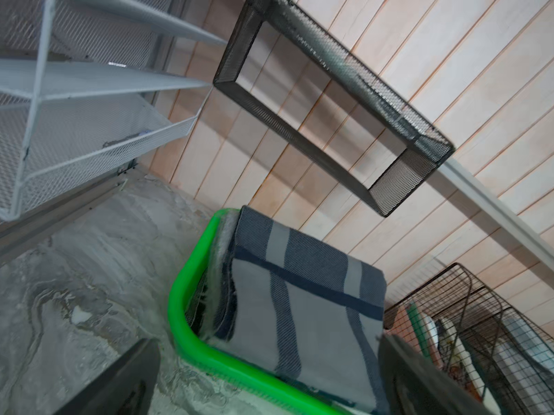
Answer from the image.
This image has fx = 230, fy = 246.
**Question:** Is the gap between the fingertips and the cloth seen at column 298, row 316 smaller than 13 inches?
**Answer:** Yes

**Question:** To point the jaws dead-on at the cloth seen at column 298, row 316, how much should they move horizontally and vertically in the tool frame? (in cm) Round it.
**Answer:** 4 centimeters to the right, 15 centimeters down

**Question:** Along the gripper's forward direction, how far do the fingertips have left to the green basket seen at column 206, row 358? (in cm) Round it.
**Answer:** 8 centimeters

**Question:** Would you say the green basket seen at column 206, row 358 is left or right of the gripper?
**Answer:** Left

